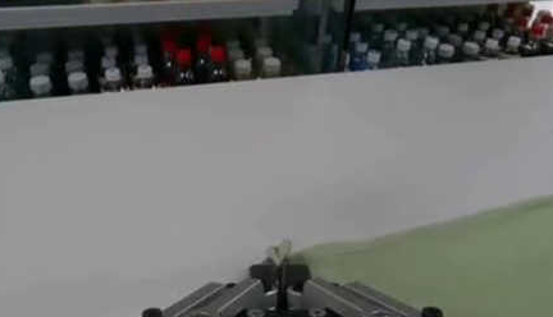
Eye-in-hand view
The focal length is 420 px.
further back: the shirt at <510, 274> or the surface at <393, 160>:
The surface at <393, 160>.
range delta the surface at <359, 64> minus the surface at <333, 67>:
16.8 cm.
distance from camera to the surface at <71, 304>:
20.5 cm.
estimated 3D distance, the surface at <359, 64> to the surface at <179, 51>:
45.2 cm.
farther-by the surface at <179, 51> vs the surface at <458, 283>:
67.0 cm.
Euclidean the surface at <393, 160>–the shirt at <510, 274>:
11.2 cm.
